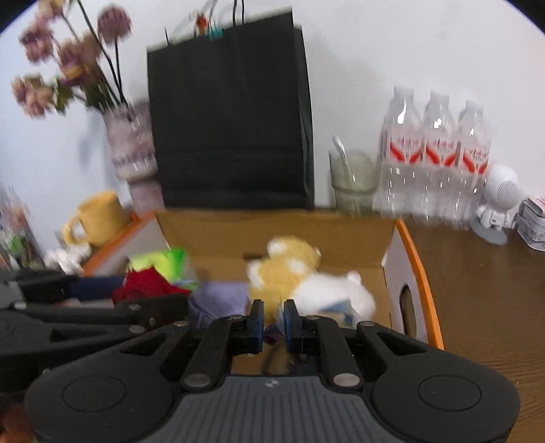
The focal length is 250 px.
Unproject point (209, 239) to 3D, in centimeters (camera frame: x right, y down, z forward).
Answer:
(-8.8, -0.9, 34.5)

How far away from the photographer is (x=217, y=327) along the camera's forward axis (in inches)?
3.45

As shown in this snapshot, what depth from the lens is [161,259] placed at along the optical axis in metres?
0.24

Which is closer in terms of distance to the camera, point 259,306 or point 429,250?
point 259,306

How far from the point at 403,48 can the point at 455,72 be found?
3.88 inches

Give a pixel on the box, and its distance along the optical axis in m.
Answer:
[419, 273], 0.188 m

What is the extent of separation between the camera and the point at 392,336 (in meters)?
0.08

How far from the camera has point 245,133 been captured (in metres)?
0.33

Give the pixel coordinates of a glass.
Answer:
(354, 181)

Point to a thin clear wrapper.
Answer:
(280, 307)

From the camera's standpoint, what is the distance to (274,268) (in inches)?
9.11

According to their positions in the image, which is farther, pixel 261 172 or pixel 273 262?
pixel 261 172

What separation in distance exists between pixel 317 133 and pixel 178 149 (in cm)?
23.8

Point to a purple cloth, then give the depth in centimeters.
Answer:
(221, 300), 26.9 centimeters

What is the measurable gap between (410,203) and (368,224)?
0.18 m

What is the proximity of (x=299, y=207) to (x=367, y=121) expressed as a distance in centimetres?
19.6

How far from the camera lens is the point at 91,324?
8.1 cm

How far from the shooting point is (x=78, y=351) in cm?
6.6

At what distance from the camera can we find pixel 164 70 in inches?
11.96

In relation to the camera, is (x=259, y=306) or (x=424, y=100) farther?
(x=424, y=100)

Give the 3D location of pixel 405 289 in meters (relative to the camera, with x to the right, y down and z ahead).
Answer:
(0.125, 0.041, 0.213)
